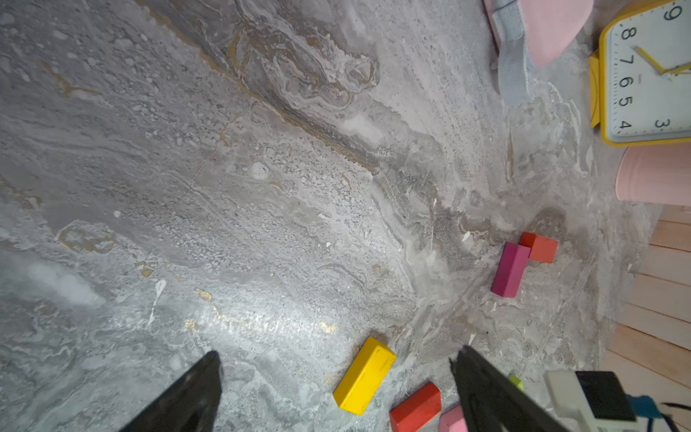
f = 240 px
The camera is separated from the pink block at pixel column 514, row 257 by 278 millimetres.
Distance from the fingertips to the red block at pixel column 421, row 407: 226 millimetres.
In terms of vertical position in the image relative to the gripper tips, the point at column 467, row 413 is further down.
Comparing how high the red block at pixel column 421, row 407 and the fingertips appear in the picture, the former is lower.
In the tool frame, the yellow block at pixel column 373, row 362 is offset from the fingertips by 29 millimetres right, 110 millimetres down and 74 millimetres forward.
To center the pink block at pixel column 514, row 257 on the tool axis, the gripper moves 201 millimetres right and 72 millimetres down.
